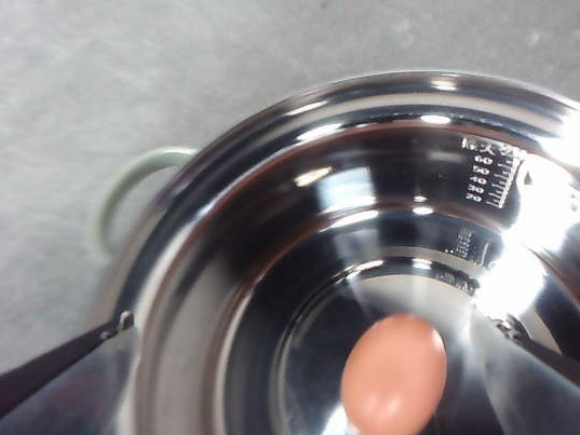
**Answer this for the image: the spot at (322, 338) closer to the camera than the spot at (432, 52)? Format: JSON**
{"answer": true}

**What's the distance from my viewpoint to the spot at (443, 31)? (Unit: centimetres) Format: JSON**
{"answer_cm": 39.6}

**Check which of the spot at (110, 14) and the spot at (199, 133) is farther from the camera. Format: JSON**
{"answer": "spot at (110, 14)"}

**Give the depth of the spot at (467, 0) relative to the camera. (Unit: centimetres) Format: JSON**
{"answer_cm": 40.5}

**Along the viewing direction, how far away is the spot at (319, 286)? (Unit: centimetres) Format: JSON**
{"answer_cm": 26.7}

